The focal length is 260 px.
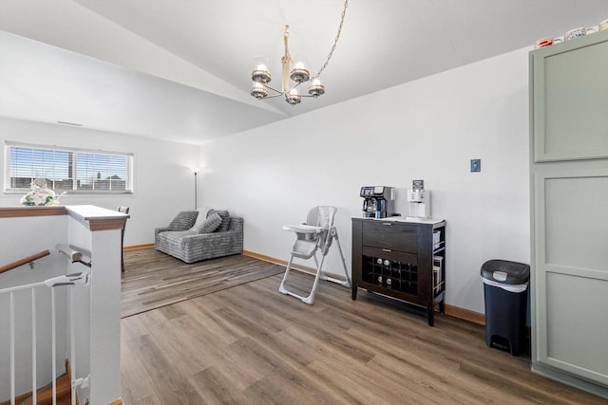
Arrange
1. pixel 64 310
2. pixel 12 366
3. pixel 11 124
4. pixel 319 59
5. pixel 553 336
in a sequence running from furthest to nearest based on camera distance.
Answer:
1. pixel 11 124
2. pixel 319 59
3. pixel 64 310
4. pixel 553 336
5. pixel 12 366

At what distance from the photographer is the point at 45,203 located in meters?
2.21

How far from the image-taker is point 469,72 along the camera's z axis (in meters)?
2.52

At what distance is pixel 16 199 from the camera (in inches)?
174

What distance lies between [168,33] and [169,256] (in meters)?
3.83

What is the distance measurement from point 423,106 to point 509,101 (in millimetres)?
768

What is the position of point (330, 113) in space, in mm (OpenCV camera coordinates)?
(380, -1300, 3730)

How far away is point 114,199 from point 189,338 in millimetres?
4507

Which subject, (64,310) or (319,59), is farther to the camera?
(319,59)

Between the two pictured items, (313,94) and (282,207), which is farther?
(282,207)

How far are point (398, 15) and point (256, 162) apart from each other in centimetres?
340

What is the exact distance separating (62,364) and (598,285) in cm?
388

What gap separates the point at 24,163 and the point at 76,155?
732mm

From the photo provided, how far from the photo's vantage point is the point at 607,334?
1.51 m

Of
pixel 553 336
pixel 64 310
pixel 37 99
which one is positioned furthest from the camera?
pixel 37 99

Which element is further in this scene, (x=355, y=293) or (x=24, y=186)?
(x=24, y=186)

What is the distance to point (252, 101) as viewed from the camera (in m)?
3.68

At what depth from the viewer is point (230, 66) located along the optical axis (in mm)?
3016

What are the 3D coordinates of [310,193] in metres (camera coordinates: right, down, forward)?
(0.10, -0.13, 4.00)

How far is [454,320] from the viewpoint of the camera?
2.52 metres

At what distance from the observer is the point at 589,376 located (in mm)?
1547

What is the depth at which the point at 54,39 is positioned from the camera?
2207 mm

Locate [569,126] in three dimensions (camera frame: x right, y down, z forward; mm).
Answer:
(1671, -478, 1612)
